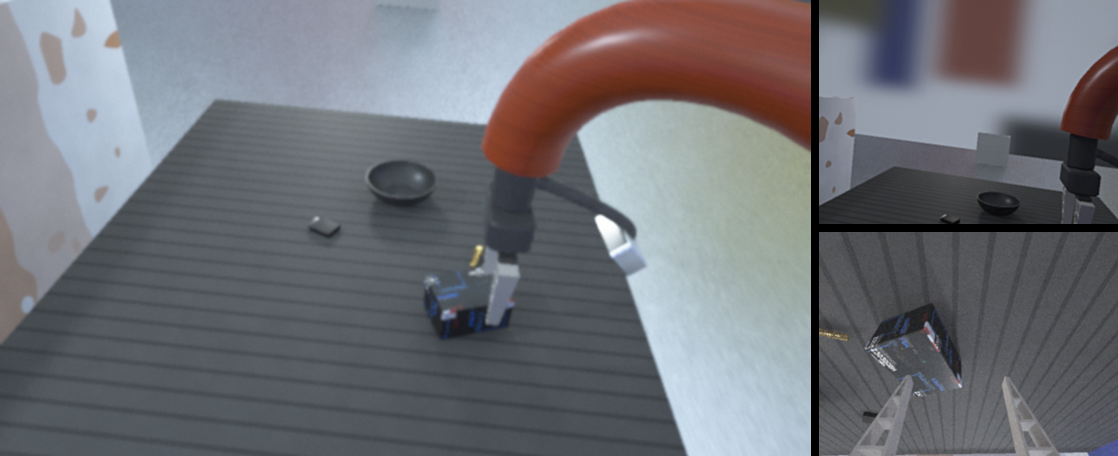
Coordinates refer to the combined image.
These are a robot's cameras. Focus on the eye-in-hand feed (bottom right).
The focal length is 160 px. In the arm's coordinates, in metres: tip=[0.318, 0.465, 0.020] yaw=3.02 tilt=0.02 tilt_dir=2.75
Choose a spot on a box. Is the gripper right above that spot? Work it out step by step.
Box: pixel (918, 350)
Where the gripper would land: (957, 330)
Offset right in the picture ≈ -0.038 m
Offset up in the picture ≈ 0.009 m, after correcting for the viewing angle (in raw pixels, the point is below the landing spot)
Picture right, in the arm's axes = (cos(yaw), sin(yaw)) = (cos(3.02), sin(3.02)) = (-0.993, 0.121)
Picture up, in the arm's axes = (-sin(yaw), cos(yaw)) = (-0.121, -0.993)
Move = offset right × picture right + offset up × picture up = -0.038 × (-0.993, 0.121) + 0.009 × (-0.121, -0.993) = (0.037, -0.014) m
Goal = tip + move = (0.318, 0.465) + (0.037, -0.014) = (0.355, 0.451) m
Length of the move = √(0.037² + (-0.014)²) = 0.040 m
Lined up (within 0.02 m)? 0.040 ≥ 0.02, so no
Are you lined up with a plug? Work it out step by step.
Plug: pixel (868, 417)
Where the gripper would land: (957, 330)
Offset right in the picture ≈ -0.188 m
Offset up in the picture ≈ -0.218 m
Picture right, in the arm's axes = (cos(yaw), sin(yaw)) = (cos(3.02), sin(3.02)) = (-0.993, 0.121)
Picture up, in the arm's axes = (-sin(yaw), cos(yaw)) = (-0.121, -0.993)
Move = offset right × picture right + offset up × picture up = -0.188 × (-0.993, 0.121) + (-0.218) × (-0.121, -0.993) = (0.213, 0.194) m
Goal = tip + move = (0.318, 0.465) + (0.213, 0.194) = (0.531, 0.659) m
Length of the move = √(0.213² + 0.194²) = 0.288 m
Lined up (within 0.02 m)? 0.288 ≥ 0.02, so no
